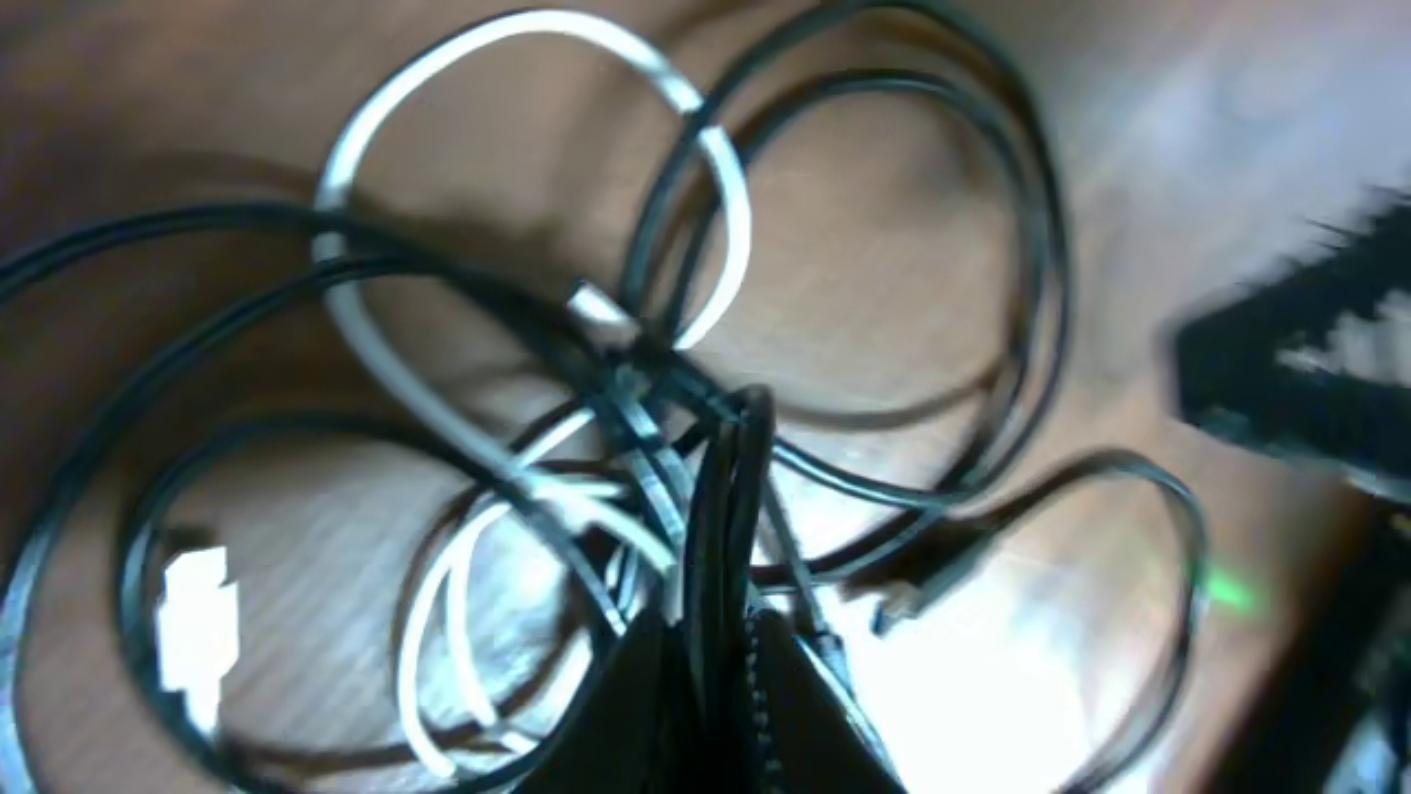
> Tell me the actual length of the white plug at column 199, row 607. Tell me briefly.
Approximately 3.4cm.
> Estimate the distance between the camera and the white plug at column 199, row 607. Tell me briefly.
I'd estimate 12.9cm.
